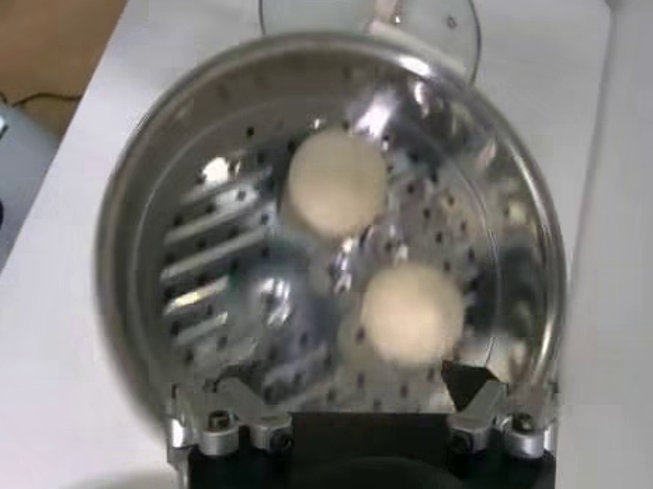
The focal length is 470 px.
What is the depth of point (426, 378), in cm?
35.2
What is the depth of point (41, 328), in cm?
43.5
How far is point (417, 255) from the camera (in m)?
0.37
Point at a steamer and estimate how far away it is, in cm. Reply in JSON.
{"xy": [329, 225], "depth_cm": 33.4}
